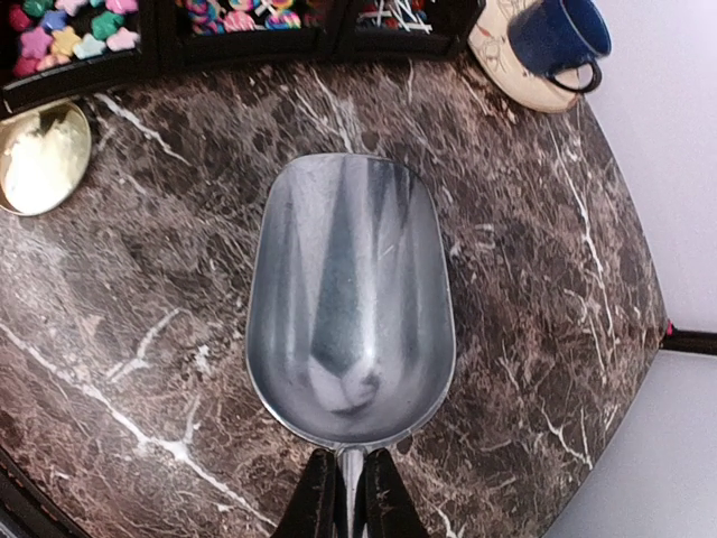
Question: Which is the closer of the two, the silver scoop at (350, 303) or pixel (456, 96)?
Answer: The silver scoop at (350, 303).

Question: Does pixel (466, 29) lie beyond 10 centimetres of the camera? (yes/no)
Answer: Yes.

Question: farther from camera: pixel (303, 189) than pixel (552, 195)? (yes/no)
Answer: No.

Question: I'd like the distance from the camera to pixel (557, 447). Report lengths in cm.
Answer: Approximately 37.2 centimetres.

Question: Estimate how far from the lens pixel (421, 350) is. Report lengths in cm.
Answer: Approximately 10.6 centimetres.

